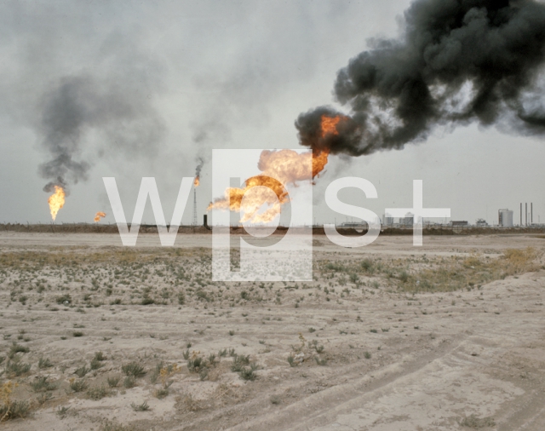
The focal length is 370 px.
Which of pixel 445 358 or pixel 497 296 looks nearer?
pixel 445 358

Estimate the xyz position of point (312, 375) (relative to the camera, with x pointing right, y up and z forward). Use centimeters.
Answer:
(80, -322, 738)

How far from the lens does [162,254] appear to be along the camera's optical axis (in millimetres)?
35906

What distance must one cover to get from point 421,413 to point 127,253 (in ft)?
116

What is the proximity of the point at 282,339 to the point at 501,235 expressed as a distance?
79268mm

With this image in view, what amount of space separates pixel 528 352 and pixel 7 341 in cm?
1288

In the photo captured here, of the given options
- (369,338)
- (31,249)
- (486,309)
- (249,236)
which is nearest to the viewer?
(369,338)

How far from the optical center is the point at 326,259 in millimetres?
33344

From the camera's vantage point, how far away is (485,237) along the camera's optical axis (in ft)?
225

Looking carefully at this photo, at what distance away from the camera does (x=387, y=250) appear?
4578cm

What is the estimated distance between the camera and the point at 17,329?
1072cm

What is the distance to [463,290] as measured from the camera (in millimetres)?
17734

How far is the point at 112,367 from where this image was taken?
7.79m

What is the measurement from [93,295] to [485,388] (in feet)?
49.1

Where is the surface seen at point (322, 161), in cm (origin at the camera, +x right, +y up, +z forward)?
(482, 523, 3541)

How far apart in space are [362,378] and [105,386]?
490cm

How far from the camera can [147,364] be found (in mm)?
8070

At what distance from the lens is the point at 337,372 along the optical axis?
24.6ft

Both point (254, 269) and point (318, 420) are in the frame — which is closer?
point (318, 420)

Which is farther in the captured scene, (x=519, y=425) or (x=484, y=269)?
(x=484, y=269)

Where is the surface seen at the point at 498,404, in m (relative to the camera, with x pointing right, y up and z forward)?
(3.73, -3.11, 6.03)

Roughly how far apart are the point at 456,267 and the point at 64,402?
90.8 ft

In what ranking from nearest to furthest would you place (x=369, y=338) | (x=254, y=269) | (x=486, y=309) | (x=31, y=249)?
(x=369, y=338), (x=486, y=309), (x=254, y=269), (x=31, y=249)
